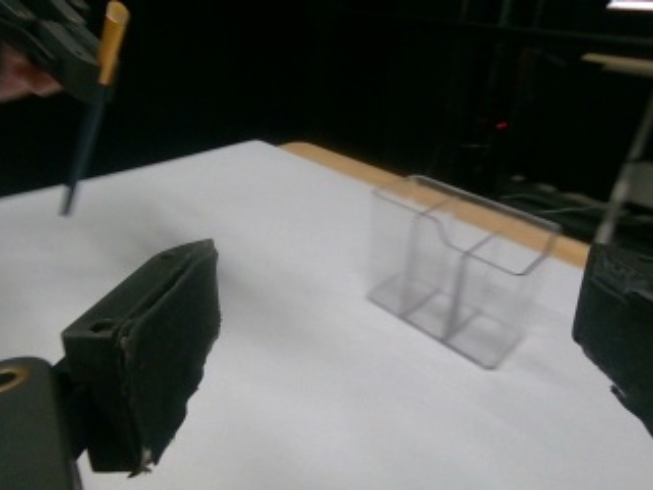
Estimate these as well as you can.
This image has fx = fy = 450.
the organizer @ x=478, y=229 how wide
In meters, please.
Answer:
0.126 meters
